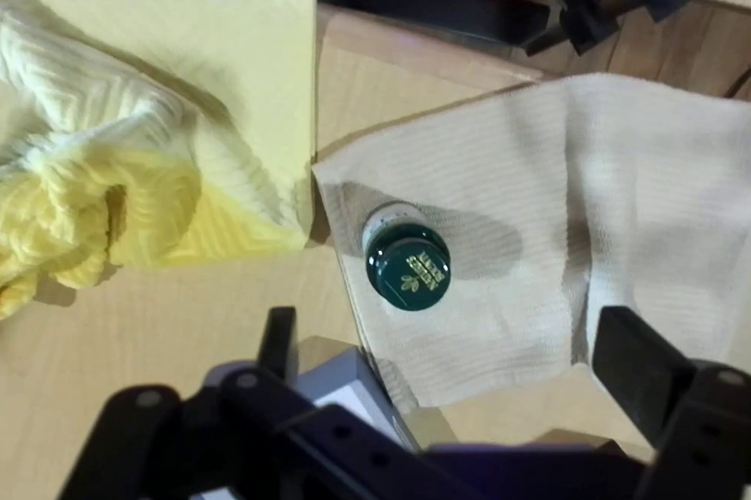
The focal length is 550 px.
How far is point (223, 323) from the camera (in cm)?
42.5
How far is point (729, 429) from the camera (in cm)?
9.4
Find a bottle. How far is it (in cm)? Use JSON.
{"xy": [404, 247], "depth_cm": 29.4}
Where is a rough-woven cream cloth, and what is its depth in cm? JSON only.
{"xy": [595, 183], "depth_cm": 37.0}
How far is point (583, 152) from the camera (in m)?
0.37
